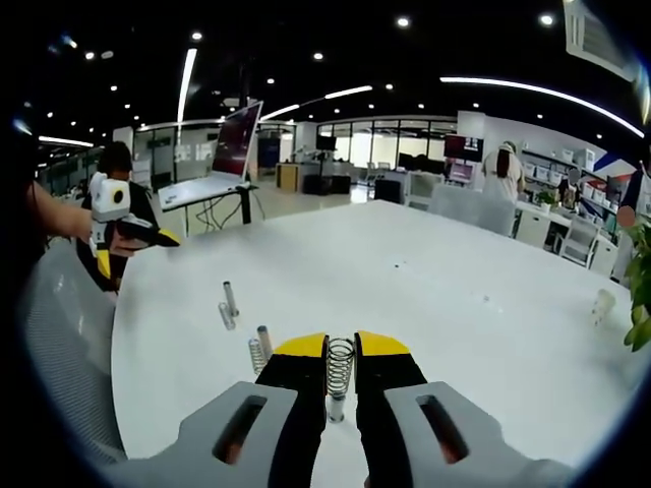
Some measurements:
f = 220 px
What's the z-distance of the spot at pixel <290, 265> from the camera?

46.4 cm

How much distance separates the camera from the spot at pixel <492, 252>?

57.3 cm

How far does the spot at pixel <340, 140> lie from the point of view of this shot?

533.5 cm

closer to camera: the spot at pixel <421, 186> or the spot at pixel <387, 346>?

the spot at pixel <387, 346>

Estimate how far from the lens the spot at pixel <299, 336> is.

27.6 cm

